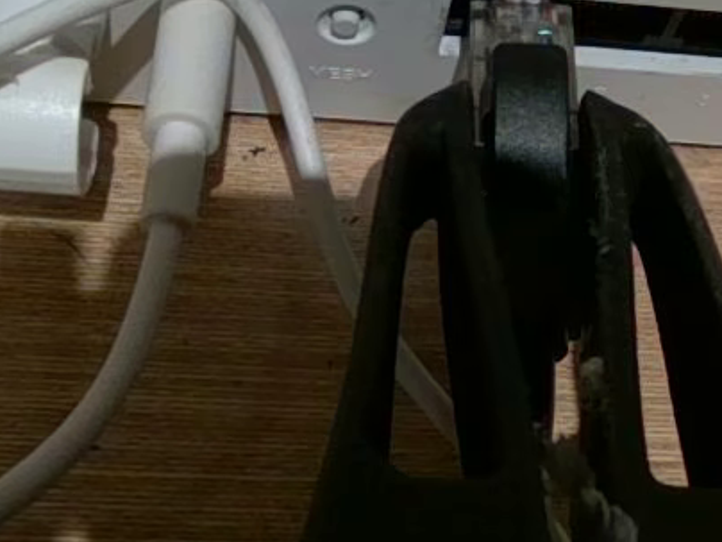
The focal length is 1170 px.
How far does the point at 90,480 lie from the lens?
12.5 centimetres

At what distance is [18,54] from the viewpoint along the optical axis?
118 millimetres

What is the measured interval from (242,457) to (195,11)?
0.048 metres

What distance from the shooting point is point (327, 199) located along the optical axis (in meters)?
0.133

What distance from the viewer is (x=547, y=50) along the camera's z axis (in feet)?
0.361

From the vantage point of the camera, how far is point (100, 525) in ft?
0.405

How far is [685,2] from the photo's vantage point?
12.8 centimetres

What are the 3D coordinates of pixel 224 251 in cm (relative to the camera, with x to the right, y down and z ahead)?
(-1.6, -0.3, 14.0)

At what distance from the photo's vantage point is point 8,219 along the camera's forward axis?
139 mm

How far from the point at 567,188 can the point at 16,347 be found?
6.4 cm

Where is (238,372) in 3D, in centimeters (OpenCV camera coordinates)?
(-1.4, 1.1, 13.2)

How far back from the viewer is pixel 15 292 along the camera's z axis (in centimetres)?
13.5

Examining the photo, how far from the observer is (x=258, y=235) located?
141 millimetres

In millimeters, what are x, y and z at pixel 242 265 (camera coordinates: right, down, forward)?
(-14, -1, 139)

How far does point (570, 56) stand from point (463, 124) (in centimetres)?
1.3
